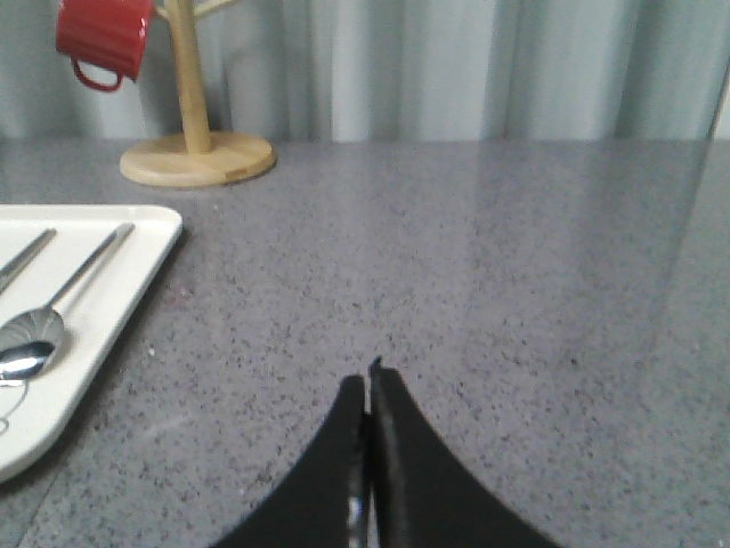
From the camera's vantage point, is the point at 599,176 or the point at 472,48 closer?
the point at 599,176

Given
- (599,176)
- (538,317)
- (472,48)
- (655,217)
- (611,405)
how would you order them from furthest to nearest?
(472,48) > (599,176) > (655,217) > (538,317) > (611,405)

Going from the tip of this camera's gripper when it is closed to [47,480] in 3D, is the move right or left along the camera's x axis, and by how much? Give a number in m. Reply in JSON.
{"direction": "left", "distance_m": 0.129}

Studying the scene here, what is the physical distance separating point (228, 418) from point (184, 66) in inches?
14.96

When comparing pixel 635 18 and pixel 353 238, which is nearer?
pixel 353 238

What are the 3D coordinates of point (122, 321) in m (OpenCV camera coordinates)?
(-0.129, 0.033, 0.305)

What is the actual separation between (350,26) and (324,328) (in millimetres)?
384

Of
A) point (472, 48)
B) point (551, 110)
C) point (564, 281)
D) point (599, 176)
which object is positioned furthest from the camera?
point (551, 110)

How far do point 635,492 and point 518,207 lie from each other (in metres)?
0.296

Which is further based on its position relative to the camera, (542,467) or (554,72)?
(554,72)

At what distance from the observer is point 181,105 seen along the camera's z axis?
1.793 ft

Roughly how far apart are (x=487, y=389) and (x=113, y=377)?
0.186 m

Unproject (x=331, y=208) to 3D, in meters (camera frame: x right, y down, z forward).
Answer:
(-0.026, -0.045, 0.481)

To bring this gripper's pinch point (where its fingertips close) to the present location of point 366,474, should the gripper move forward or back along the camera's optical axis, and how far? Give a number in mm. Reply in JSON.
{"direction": "back", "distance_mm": 39}

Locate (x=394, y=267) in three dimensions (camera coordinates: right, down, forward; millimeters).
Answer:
(23, 5, 387)

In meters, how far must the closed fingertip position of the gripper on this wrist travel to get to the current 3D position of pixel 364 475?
0.040

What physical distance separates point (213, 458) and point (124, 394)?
0.065m

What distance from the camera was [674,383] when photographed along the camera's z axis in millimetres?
284

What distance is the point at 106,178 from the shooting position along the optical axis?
53.5 cm

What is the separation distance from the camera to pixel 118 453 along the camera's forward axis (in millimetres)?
239

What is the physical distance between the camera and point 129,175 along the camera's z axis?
0.528 meters

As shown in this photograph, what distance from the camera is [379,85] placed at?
62.5cm

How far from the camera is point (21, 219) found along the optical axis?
441 mm

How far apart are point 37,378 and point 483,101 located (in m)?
0.517

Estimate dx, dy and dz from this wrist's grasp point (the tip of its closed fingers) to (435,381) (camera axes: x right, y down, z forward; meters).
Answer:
(0.034, 0.029, 0.165)

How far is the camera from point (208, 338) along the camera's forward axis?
312 mm

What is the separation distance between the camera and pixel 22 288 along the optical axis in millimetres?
357
